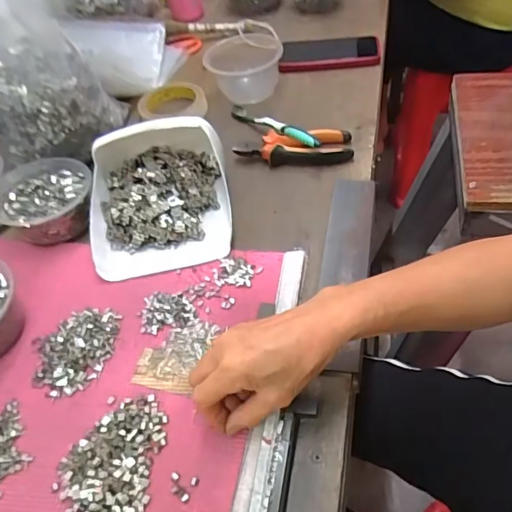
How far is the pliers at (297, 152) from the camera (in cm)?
60.4
